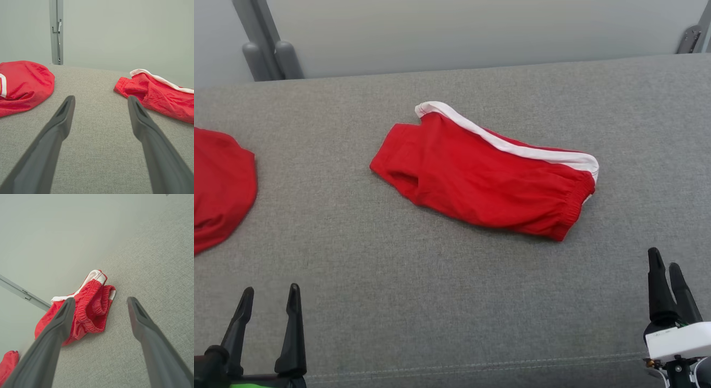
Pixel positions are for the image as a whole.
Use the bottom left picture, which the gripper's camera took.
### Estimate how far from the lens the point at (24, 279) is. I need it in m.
0.786 metres

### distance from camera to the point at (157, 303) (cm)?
18.8 centimetres

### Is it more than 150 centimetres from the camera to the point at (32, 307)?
no

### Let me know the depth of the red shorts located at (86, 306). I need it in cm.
21.3 centimetres

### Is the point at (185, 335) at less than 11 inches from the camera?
yes

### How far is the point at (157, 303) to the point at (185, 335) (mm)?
53 millimetres

